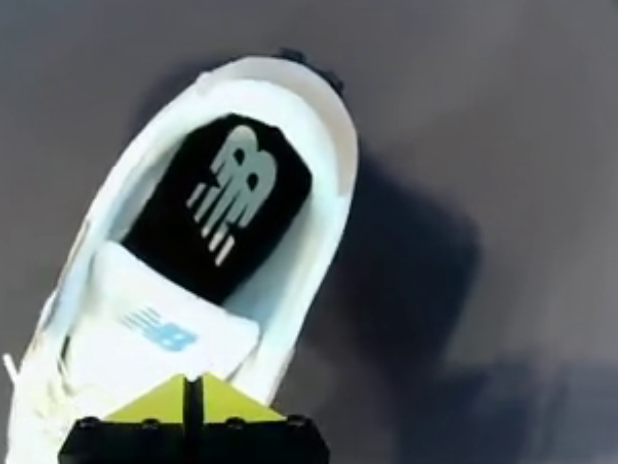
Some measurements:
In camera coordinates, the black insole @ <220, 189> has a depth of 0.191 meters.
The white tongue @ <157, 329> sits 0.132 meters from the camera.
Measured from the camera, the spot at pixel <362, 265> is 0.249 meters away.
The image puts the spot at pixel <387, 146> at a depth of 0.242 meters.
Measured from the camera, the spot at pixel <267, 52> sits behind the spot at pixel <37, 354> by 0.093 meters.
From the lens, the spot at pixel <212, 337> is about 0.136 meters away.
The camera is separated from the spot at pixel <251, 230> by 0.194 meters.
